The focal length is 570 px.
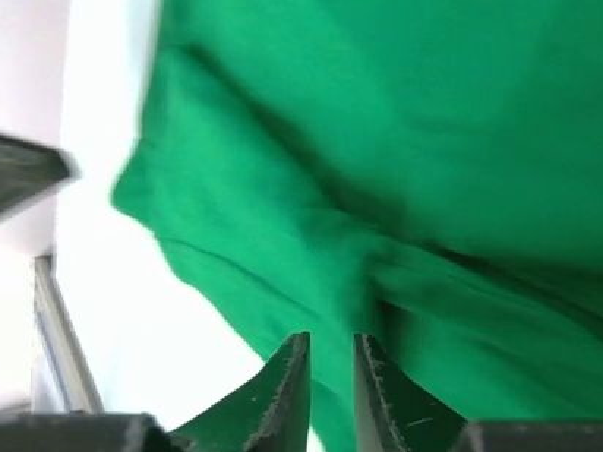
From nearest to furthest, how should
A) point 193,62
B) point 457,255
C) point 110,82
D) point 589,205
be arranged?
point 589,205, point 457,255, point 193,62, point 110,82

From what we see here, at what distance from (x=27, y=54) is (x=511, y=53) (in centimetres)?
51.2

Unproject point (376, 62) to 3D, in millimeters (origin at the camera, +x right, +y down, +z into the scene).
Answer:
(23, -51, 179)

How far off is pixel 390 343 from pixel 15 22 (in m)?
0.491

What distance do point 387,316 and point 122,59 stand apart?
0.287 m

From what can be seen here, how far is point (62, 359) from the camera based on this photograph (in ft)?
1.917

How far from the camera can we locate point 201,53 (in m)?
0.281

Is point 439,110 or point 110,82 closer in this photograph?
point 439,110

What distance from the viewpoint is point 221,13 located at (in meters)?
0.262

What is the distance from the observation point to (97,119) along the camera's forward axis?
446mm

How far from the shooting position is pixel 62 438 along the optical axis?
35 millimetres

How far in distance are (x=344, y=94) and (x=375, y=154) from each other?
0.026 m

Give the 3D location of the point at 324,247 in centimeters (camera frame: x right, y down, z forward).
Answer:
(0.8, 0.7, 18.7)

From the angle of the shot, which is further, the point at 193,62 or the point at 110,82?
the point at 110,82

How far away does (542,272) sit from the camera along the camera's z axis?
0.445ft

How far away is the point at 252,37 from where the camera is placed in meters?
0.241

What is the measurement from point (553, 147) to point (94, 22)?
383mm

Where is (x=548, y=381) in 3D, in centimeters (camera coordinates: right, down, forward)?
(6.1, 3.8, 13.6)

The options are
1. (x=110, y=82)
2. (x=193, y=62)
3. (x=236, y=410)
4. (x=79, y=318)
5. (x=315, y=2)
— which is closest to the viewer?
(x=236, y=410)

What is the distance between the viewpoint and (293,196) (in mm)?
206

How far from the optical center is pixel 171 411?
0.371 m

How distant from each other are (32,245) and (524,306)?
674mm

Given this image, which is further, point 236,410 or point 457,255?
point 457,255
